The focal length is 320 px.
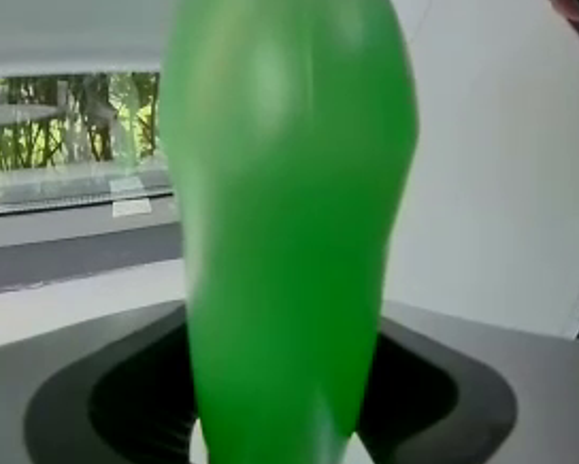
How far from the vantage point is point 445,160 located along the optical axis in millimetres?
203

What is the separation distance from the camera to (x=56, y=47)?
0.424 feet

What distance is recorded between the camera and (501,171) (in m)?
0.177

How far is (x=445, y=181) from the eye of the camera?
8.20 inches

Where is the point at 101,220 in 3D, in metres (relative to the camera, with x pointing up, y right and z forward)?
(0.005, -0.208, 0.327)

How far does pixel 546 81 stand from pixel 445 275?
14.5 centimetres

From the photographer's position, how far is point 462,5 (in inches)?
5.97

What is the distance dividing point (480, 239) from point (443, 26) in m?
0.141

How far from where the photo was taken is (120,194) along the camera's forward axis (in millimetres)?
355

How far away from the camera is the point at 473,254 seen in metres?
0.209

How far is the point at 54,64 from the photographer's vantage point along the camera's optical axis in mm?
133

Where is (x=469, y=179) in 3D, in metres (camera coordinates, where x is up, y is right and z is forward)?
(0.029, 0.117, 0.195)

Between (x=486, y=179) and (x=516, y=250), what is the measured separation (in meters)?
0.048

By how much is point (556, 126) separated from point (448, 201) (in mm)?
84

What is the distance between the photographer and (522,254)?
0.600 feet

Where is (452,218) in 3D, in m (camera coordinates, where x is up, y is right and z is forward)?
(0.006, 0.112, 0.213)
